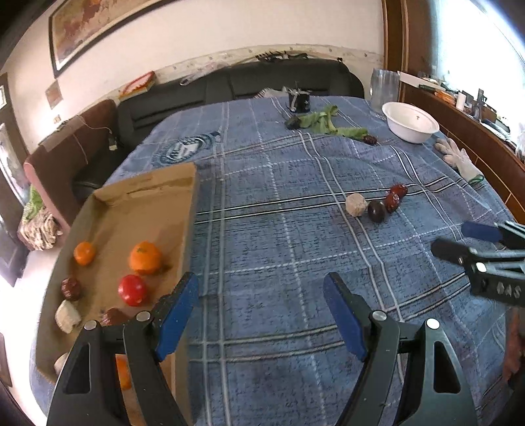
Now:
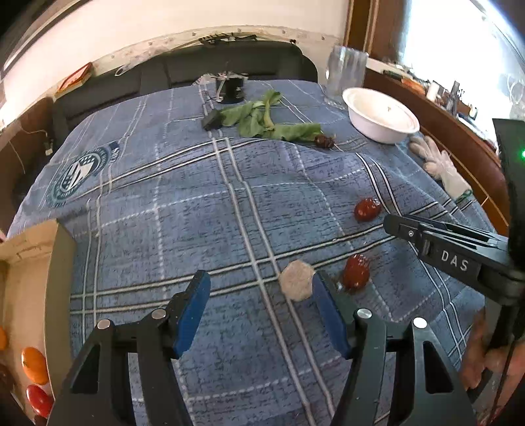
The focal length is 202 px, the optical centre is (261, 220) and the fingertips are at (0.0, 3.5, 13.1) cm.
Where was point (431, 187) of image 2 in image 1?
[447, 170]
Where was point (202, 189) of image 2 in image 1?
[298, 157]
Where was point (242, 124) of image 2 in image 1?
[313, 127]
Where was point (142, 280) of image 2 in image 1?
[264, 200]
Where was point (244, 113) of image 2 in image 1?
[314, 120]
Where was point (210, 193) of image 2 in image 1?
[304, 159]
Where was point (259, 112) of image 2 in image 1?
[324, 119]
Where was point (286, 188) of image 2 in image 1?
[348, 161]
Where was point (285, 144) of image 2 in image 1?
[345, 138]
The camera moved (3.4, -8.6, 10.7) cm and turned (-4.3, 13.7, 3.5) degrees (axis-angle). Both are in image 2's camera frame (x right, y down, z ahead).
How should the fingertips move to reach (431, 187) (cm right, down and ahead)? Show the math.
Match in image 1: (447, 170)
Lens distortion: too large to triangulate
Estimated depth ≈ 20.8 cm
Right of the camera ≈ 24.1 cm
Down from the camera ≈ -4.7 cm
From the fingertips = (right, down, depth) − fingertips = (24.1, -4.7, 20.8) − (0.0, 3.5, 13.1) = (24.1, -8.2, 7.7) cm
Is that point where the fingertips would close? no
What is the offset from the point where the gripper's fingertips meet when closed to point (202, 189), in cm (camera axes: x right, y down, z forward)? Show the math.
Match in image 1: (298, 157)
Lens distortion: small
Without the rotation = (298, 157) rotated by (4.3, -13.7, -3.5) degrees = (245, 140)
Parallax in y = 140 − 189 = -49 px
Pixels from centre = 140 − 220 = -80 px
Depth = (focal length × move down − pixels from centre × move ahead) ÷ parallax = (202 × (-8.6) − (-80) × 10.7) ÷ (-49) = (-1737.2 − (-856)) ÷ (-49) = -881.2 ÷ (-49) = 18.0 cm
Right of the camera ≈ -5.5 cm
Down from the camera ≈ -2.8 cm
From the fingertips = (right, down, depth) − fingertips = (-5.5, -2.8, 18.0) − (0.0, 3.5, 13.1) = (-5.5, -6.3, 4.9) cm
Is that point where the fingertips would close? no
